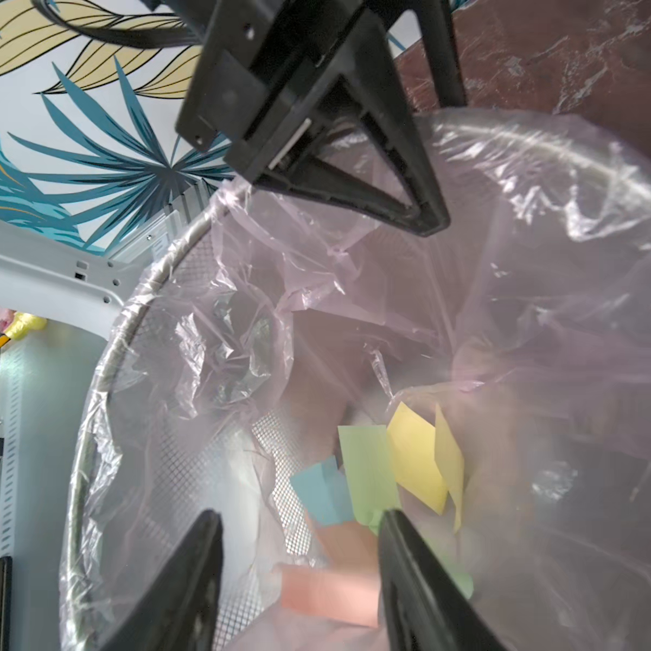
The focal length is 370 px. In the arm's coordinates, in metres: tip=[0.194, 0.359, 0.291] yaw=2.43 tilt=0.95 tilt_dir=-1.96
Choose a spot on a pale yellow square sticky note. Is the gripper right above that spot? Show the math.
Pale yellow square sticky note: at (411, 432)
Going straight down, the gripper lands at: (427, 505)
Offset right in the image ≈ 0.006 m, after correcting for the viewing angle (in raw pixels, the point is left of the landing spot)
Offset up in the image ≈ 0.047 m
Image right, in the arm's axes = (cos(yaw), sin(yaw)) = (cos(2.43), sin(2.43)) = (-0.757, 0.653)
Image up, in the arm's axes = (-sin(yaw), cos(yaw)) = (-0.653, -0.757)
Move = offset right * image right + offset up * image up = 0.006 * (-0.757, 0.653) + 0.047 * (-0.653, -0.757) = (-0.035, -0.032) m
Target = tip + move = (0.194, 0.359) + (-0.035, -0.032) = (0.159, 0.327) m
Distance to move = sqrt((-0.035)^2 + (-0.032)^2) = 0.047 m
Lined up (within 0.02 m)? 0.047 >= 0.02, so no
